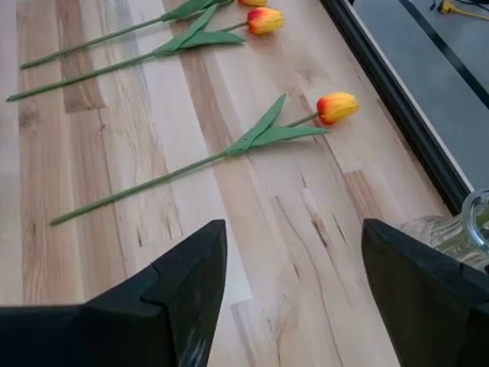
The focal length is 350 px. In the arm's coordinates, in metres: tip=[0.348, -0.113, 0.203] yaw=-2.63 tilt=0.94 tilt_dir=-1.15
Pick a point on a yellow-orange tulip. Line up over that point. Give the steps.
Yellow-orange tulip: at (337, 105)
Going straight down, the gripper lands at: (242, 335)
Error right in the picture ≈ 0.091 m
Error up in the picture ≈ 0.228 m
Picture right, in the arm's axes = (cos(yaw), sin(yaw)) = (cos(-2.63), sin(-2.63)) = (-0.872, -0.490)
Picture up, in the arm's axes = (-sin(yaw), cos(yaw)) = (0.490, -0.872)
Move = error right × picture right + error up × picture up = 0.091 × (-0.872, -0.490) + 0.228 × (0.490, -0.872) = (0.032, -0.243) m
New position = tip + move = (0.348, -0.113) + (0.032, -0.243) = (0.380, -0.356) m
Length of the move = √(0.032² + (-0.243)²) = 0.245 m
Already lined up (within 0.02 m)? 0.245 ≥ 0.02, so no
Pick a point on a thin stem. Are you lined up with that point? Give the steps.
Thin stem: at (138, 189)
Going straight down, the gripper lands at: (242, 335)
Error right in the picture ≈ -0.105 m
Error up in the picture ≈ 0.123 m
Picture right, in the arm's axes = (cos(yaw), sin(yaw)) = (cos(-2.63), sin(-2.63)) = (-0.872, -0.490)
Picture up, in the arm's axes = (-sin(yaw), cos(yaw)) = (0.490, -0.872)
Move = error right × picture right + error up × picture up = -0.105 × (-0.872, -0.490) + 0.123 × (0.490, -0.872) = (0.152, -0.056) m
New position = tip + move = (0.348, -0.113) + (0.152, -0.056) = (0.500, -0.169) m
Length of the move = √(0.152² + (-0.056)²) = 0.162 m
Lined up (within 0.02 m)? 0.162 ≥ 0.02, so no
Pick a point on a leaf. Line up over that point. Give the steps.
Leaf: at (200, 0)
Going straight down, the gripper lands at: (242, 335)
Error right in the picture ≈ -0.077 m
Error up in the picture ≈ 0.402 m
Picture right, in the arm's axes = (cos(yaw), sin(yaw)) = (cos(-2.63), sin(-2.63)) = (-0.872, -0.490)
Picture up, in the arm's axes = (-sin(yaw), cos(yaw)) = (0.490, -0.872)
Move = error right × picture right + error up × picture up = -0.077 × (-0.872, -0.490) + 0.402 × (0.490, -0.872) = (0.264, -0.313) m
New position = tip + move = (0.348, -0.113) + (0.264, -0.313) = (0.612, -0.426) m
Length of the move = √(0.264² + (-0.313)²) = 0.409 m
Already lined up (within 0.02 m)? 0.409 ≥ 0.02, so no
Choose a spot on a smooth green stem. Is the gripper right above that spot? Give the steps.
Smooth green stem: at (112, 35)
Going straight down, the gripper lands at: (242, 335)
Error right in the picture ≈ -0.175 m
Error up in the picture ≈ 0.326 m
Picture right, in the arm's axes = (cos(yaw), sin(yaw)) = (cos(-2.63), sin(-2.63)) = (-0.872, -0.490)
Picture up, in the arm's axes = (-sin(yaw), cos(yaw)) = (0.490, -0.872)
Move = error right × picture right + error up × picture up = -0.175 × (-0.872, -0.490) + 0.326 × (0.490, -0.872) = (0.312, -0.199) m
New position = tip + move = (0.348, -0.113) + (0.312, -0.199) = (0.660, -0.312) m
Length of the move = √(0.312² + (-0.199)²) = 0.370 m
Lined up (within 0.02 m)? 0.370 ≥ 0.02, so no
